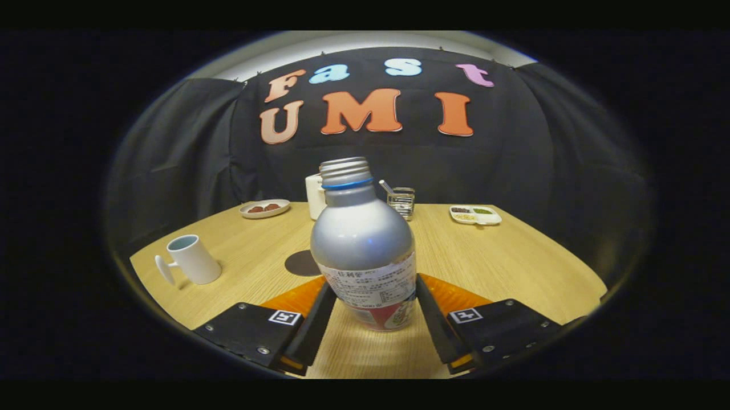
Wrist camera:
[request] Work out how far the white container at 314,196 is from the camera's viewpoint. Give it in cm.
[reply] It's roughly 50.8cm from the lens.
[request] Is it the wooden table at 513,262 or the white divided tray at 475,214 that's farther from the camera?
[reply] My answer is the white divided tray.
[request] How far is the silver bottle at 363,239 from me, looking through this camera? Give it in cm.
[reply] About 9.2cm from the camera.
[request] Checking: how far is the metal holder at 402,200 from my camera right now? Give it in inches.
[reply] 21.7in or so.
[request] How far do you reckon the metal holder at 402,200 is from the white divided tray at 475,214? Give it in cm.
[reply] About 25.0cm, straight-line.
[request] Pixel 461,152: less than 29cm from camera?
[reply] nope
